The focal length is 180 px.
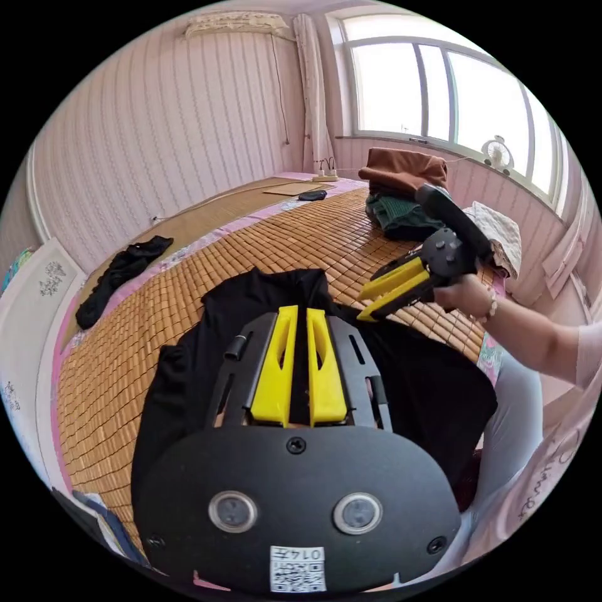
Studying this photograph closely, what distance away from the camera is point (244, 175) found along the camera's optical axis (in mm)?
1508

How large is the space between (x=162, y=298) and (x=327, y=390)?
610 millimetres

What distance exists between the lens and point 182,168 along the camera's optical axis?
1076 millimetres

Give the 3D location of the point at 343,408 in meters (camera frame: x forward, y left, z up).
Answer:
(0.063, -0.016, -0.040)

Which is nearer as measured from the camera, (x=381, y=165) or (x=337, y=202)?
(x=381, y=165)

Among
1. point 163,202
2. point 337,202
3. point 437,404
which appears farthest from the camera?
point 163,202

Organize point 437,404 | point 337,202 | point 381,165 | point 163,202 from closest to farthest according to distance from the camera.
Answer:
point 437,404, point 381,165, point 337,202, point 163,202

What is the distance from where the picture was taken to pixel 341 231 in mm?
618

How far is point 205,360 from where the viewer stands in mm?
312

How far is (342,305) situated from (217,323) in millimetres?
278

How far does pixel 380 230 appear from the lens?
606mm

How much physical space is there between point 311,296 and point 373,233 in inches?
16.40

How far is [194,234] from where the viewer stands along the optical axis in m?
0.788

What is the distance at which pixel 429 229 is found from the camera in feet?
1.590

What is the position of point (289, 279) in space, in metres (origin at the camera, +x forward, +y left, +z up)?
(0.433, 0.035, 0.069)

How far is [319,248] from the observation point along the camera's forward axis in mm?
547

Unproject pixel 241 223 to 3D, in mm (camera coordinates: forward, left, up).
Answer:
(767, 298, 403)

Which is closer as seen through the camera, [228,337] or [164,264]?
[228,337]

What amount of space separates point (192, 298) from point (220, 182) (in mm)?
1638

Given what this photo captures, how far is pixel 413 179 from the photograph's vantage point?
43.8cm

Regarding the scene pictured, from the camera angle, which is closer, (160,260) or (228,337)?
(228,337)

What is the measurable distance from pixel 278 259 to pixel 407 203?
1.505 ft

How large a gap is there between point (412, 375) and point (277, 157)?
2312mm
